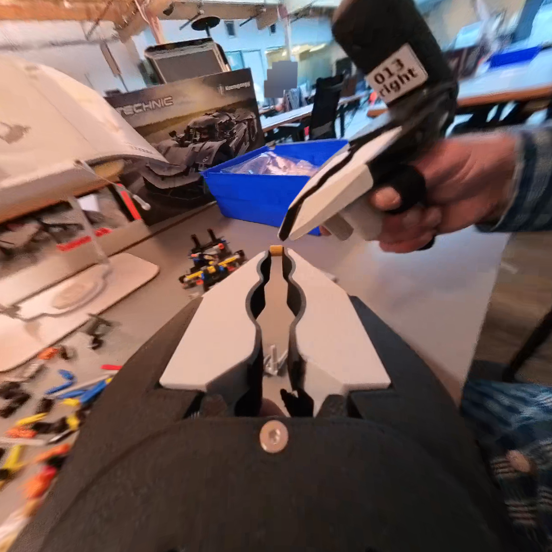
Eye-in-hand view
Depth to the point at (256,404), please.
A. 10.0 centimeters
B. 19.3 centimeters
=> B. 19.3 centimeters
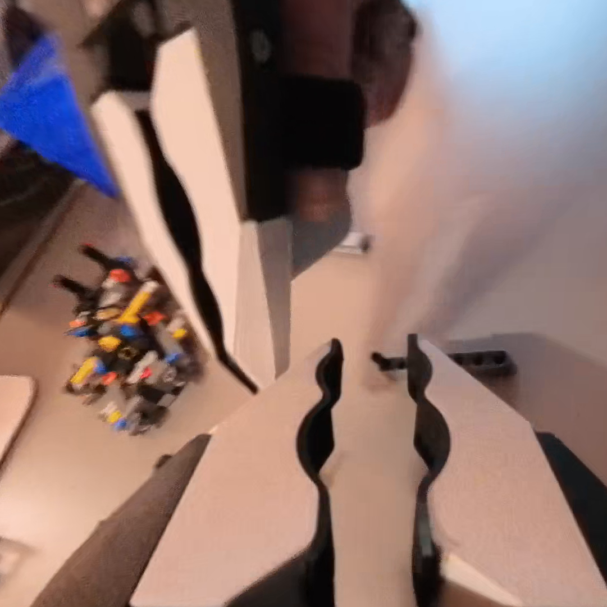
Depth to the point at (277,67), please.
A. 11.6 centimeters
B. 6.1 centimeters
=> A. 11.6 centimeters
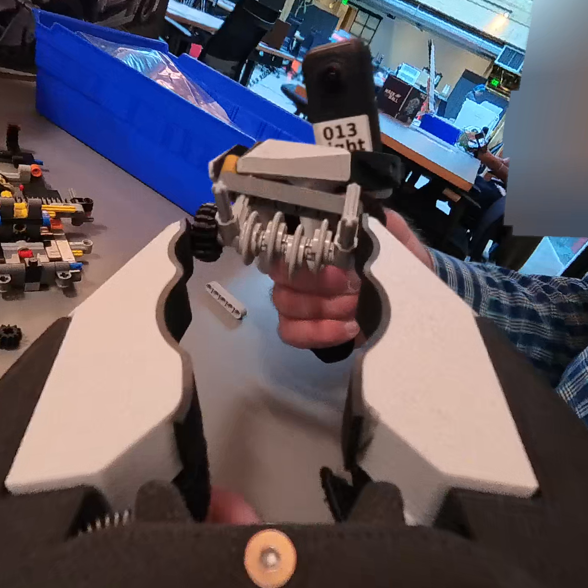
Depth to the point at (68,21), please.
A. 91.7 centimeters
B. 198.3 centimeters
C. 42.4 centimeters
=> C. 42.4 centimeters
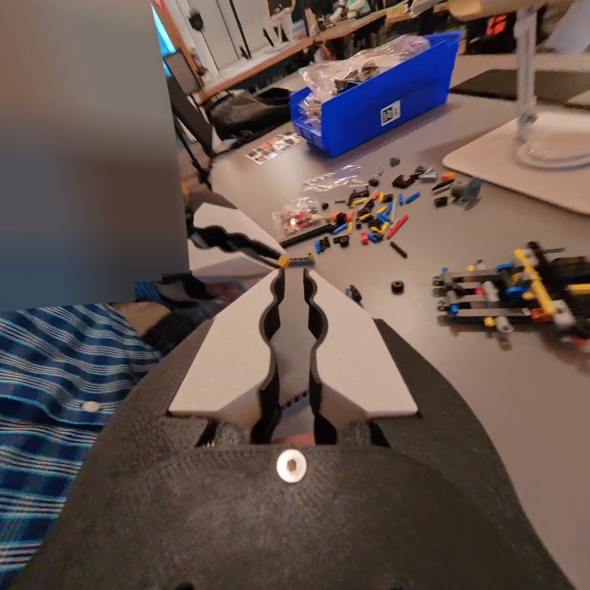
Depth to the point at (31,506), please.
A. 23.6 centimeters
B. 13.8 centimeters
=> B. 13.8 centimeters
